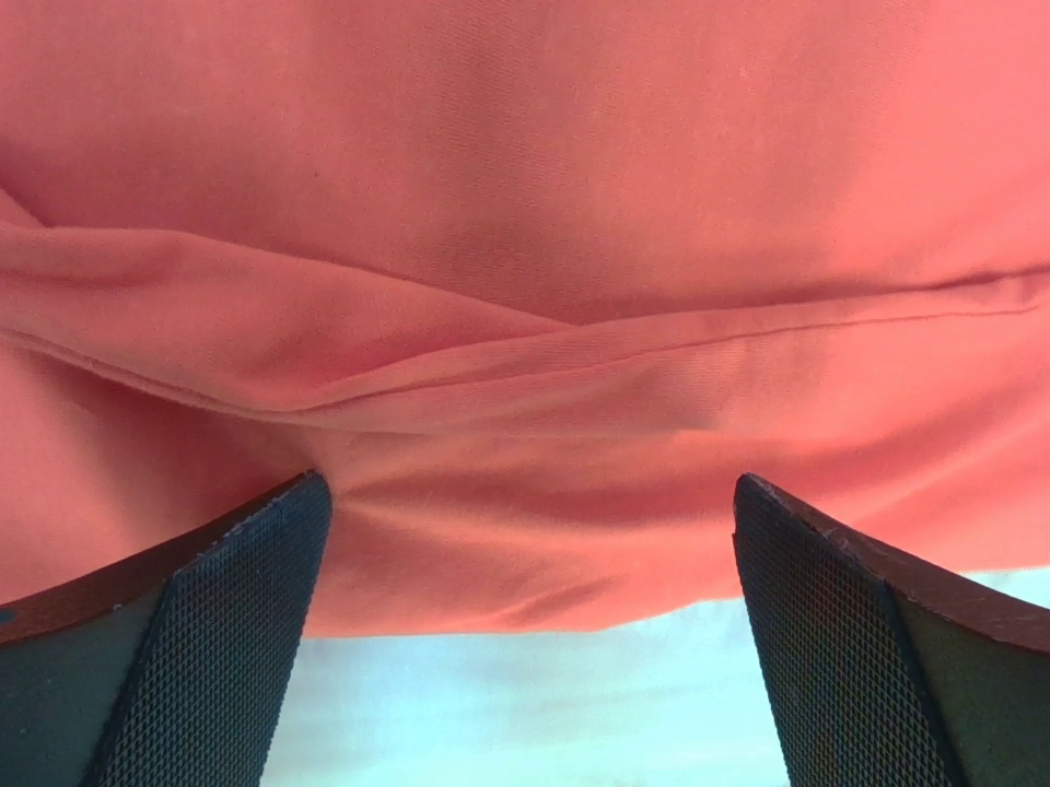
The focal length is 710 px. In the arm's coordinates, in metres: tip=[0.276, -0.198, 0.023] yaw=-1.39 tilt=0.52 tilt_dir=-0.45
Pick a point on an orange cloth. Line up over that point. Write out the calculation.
Orange cloth: pixel (543, 260)
Where the gripper would land: (508, 459)
Error right in the image: about 0.007 m
Error up in the image: about 0.044 m
Image right, in the arm's axes = (cos(yaw), sin(yaw)) = (cos(-1.39), sin(-1.39)) = (0.180, -0.984)
Image up, in the arm's axes = (-sin(yaw), cos(yaw)) = (0.984, 0.180)
Move = error right * image right + error up * image up = 0.007 * (0.180, -0.984) + 0.044 * (0.984, 0.180) = (0.045, 0.001) m
Goal = tip + move = (0.276, -0.198) + (0.045, 0.001) = (0.321, -0.197) m
Distance to move = sqrt(0.045^2 + 0.001^2) = 0.045 m
Lined up already (within 0.02 m)? 0.045 >= 0.02, so no
